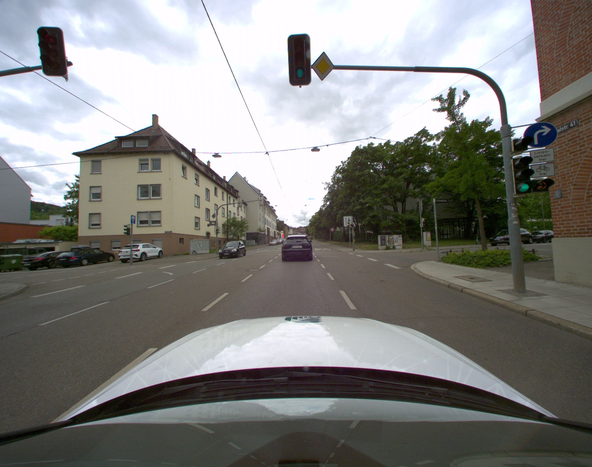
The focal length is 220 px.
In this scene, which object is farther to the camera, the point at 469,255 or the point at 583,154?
the point at 469,255

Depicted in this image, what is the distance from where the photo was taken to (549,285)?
5.28 meters

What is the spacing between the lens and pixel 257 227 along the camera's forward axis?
54.5 metres

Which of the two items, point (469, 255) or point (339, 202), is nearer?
point (469, 255)

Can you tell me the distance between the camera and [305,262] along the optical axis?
12749 mm

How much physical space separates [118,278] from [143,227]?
628 inches

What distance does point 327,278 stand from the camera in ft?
25.7

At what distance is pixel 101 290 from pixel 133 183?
20.9m

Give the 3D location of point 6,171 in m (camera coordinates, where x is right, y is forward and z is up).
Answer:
(-43.40, 32.73, 8.90)

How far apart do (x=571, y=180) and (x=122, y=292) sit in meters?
12.4

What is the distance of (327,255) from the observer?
17.9 m

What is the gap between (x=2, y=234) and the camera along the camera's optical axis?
26704 mm

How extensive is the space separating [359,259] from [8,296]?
46.2ft

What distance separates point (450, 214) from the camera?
124ft

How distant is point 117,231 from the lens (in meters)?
23.4

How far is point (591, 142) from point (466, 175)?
207 inches

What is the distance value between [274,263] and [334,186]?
2290 centimetres

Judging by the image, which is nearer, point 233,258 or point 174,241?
point 233,258

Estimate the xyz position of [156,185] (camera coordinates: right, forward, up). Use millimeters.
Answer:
(-15406, 23674, 4937)

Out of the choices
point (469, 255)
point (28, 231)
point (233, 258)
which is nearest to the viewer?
point (469, 255)

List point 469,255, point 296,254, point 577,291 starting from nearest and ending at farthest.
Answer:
point 577,291
point 469,255
point 296,254

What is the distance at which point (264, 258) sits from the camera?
1691 cm

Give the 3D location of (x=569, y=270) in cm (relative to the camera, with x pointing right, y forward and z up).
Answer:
(643, 529, -91)
